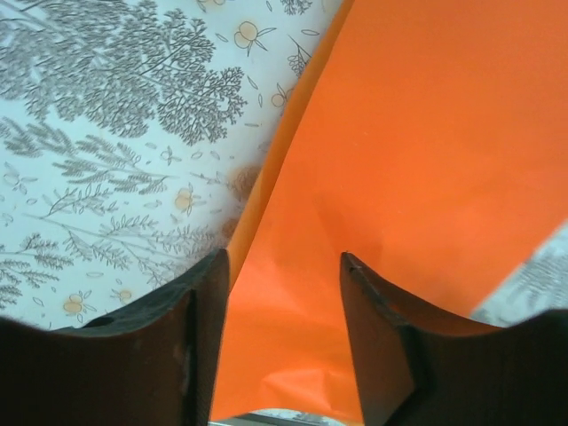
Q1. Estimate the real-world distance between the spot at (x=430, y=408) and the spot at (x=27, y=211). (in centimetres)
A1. About 26.5 cm.

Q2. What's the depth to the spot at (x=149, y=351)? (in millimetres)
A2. Roughly 66 mm.

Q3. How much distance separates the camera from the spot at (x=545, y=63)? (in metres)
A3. Approximately 0.226 m.

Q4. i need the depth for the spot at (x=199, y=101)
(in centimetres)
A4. I'd say 21.7 cm.

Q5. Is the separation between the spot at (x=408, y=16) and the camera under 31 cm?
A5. Yes.

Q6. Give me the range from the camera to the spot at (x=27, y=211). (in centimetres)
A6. Looks like 23.3 cm.

